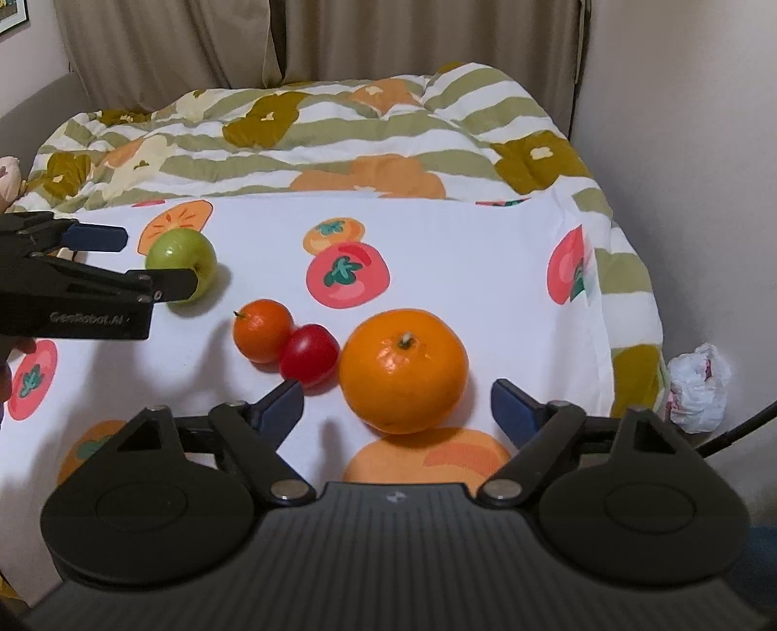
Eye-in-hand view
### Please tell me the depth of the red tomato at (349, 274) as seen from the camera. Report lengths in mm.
249 millimeters.

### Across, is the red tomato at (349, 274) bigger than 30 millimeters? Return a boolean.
True

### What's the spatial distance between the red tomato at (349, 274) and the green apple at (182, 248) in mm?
118 millimeters.

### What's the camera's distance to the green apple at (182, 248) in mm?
211 millimeters.

